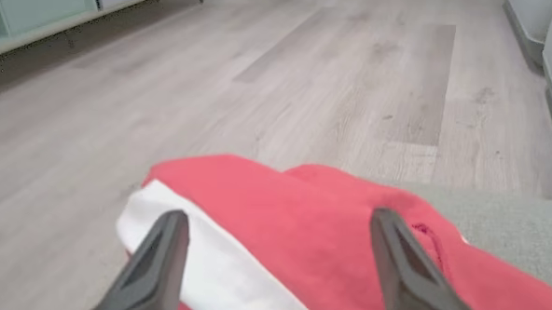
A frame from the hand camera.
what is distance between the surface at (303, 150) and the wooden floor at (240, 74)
Roughly 0.62 metres
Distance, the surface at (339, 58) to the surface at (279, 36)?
Roughly 0.42 metres
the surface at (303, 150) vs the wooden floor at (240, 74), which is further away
The wooden floor at (240, 74)
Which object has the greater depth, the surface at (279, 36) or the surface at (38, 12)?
The surface at (279, 36)
